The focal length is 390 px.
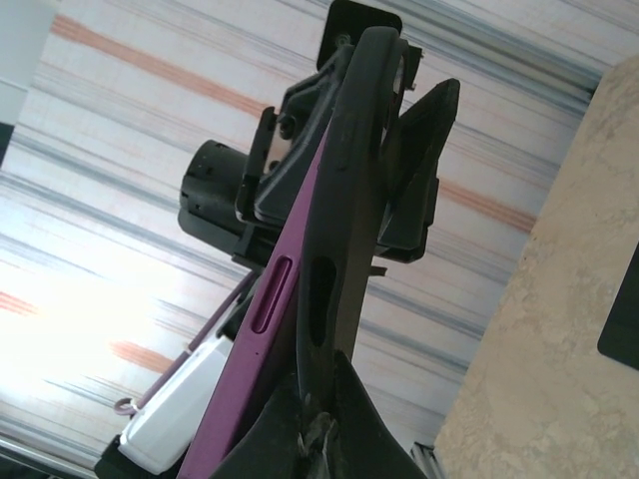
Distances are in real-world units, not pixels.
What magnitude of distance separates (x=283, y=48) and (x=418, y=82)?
0.25 m

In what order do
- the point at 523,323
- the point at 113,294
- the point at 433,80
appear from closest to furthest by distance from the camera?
1. the point at 523,323
2. the point at 433,80
3. the point at 113,294

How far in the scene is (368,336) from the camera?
2.481 ft

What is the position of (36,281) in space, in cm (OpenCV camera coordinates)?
(-54.3, 8.7, 75.4)

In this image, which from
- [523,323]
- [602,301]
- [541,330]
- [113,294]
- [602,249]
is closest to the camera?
[602,301]

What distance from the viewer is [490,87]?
0.71 metres

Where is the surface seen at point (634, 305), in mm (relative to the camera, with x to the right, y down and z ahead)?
(329, 71, 404)

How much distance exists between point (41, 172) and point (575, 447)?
92.6cm

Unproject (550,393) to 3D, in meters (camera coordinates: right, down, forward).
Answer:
(0.286, 0.192, 0.477)

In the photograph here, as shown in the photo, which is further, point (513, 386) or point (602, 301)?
point (513, 386)

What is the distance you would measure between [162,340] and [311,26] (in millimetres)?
653

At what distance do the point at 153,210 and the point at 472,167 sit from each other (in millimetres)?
602

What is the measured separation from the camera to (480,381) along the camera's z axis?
63.4 centimetres

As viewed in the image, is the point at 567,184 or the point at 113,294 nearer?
the point at 567,184

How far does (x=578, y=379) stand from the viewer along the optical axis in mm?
446

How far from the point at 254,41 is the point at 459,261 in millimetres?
557

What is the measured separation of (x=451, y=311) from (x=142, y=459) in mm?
580

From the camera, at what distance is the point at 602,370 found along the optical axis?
0.42 meters

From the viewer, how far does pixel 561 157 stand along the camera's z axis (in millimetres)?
716

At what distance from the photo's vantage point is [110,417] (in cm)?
77.7

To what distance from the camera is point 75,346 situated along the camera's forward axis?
763mm

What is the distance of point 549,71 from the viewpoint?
683 millimetres

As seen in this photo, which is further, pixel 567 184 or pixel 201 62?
pixel 201 62
